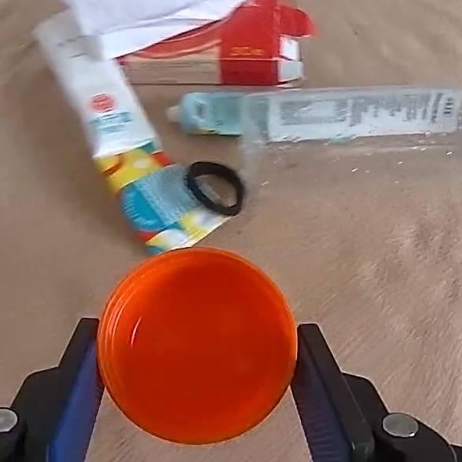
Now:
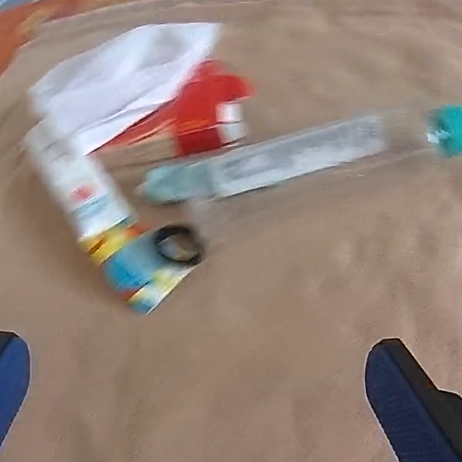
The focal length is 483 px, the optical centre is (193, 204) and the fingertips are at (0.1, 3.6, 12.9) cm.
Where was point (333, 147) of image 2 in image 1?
[406, 114]
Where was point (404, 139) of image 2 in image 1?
out of view
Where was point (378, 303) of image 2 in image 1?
[438, 303]
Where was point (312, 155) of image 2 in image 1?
[382, 118]
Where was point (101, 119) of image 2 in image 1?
[136, 22]
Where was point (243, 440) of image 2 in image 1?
[269, 439]
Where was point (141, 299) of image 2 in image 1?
[162, 243]
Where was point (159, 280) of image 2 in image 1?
[187, 224]
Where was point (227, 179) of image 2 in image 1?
[282, 121]
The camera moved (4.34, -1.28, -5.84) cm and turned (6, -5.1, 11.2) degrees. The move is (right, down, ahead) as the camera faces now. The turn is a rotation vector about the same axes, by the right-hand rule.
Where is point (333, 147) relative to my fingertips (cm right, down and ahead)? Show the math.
Match in image 1: (406, 114)
Lens distortion: too large to triangulate
Estimated depth ≈ 30.5 cm
Right of the camera ≈ 9.2 cm
Down from the camera ≈ -3.7 cm
Offset = (right, down, depth) − fingertips = (9.2, -3.7, 30.5) − (0.1, 3.6, 12.9) = (9.1, -7.3, 17.6) cm
Between the fingers? no
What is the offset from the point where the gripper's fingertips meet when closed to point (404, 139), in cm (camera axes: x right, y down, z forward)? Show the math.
Match in image 1: out of view, so can't triangulate
Estimated depth ≈ 31.4 cm
Right of the camera ≈ 14.9 cm
Down from the camera ≈ -4.5 cm
Offset = (right, down, depth) − fingertips = (14.9, -4.5, 31.4) − (0.1, 3.6, 12.9) = (14.8, -8.1, 18.5) cm
Between the fingers? no
